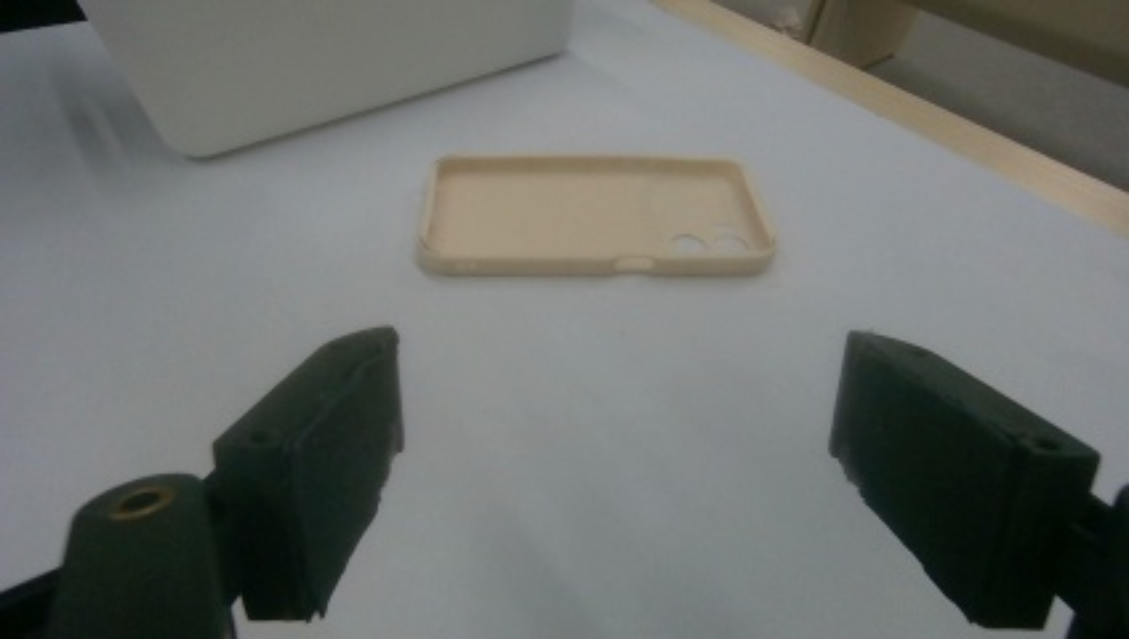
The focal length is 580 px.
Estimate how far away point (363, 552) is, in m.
0.181
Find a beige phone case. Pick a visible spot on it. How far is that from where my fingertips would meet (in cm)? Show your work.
Where the fingertips would meet: pixel (608, 364), depth ≈ 11.2 cm
Beige phone case: pixel (531, 216), depth ≈ 28.8 cm
Ahead = object depth - fingertip depth = 28.8 - 11.2 = 17.6 cm
Right of the fingertips ≈ -2.4 cm
Down from the fingertips ≈ -6.0 cm
Straight-line distance = sqrt(ahead^2 + right^2 + down^2) = sqrt(17.6^2 + (-2.4)^2 + (-6.0)^2) = 18.7 cm
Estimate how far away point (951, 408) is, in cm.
7.3
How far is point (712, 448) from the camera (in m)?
0.211
